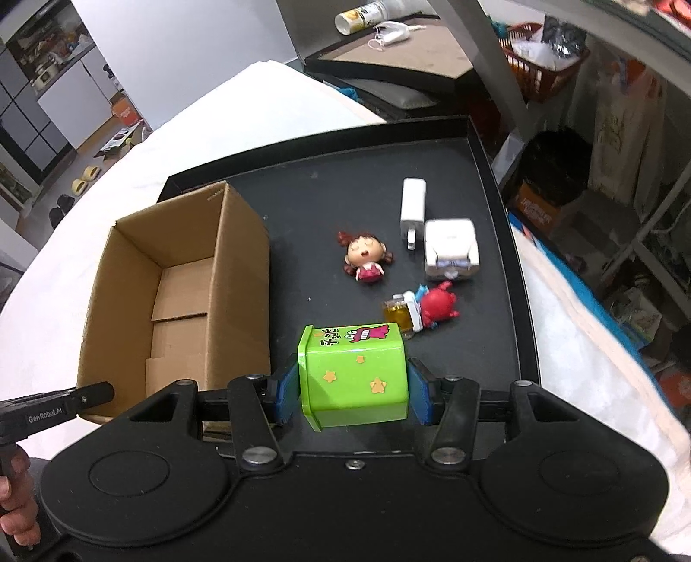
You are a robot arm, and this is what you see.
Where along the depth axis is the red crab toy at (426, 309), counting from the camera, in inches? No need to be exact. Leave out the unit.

9

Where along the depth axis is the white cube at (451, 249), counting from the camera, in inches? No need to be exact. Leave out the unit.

9

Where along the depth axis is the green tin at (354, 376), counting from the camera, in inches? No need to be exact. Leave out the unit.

5

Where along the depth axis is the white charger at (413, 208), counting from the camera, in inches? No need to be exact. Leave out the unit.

10

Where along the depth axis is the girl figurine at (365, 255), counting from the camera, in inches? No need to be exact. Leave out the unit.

10

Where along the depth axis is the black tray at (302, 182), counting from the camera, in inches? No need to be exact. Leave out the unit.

14

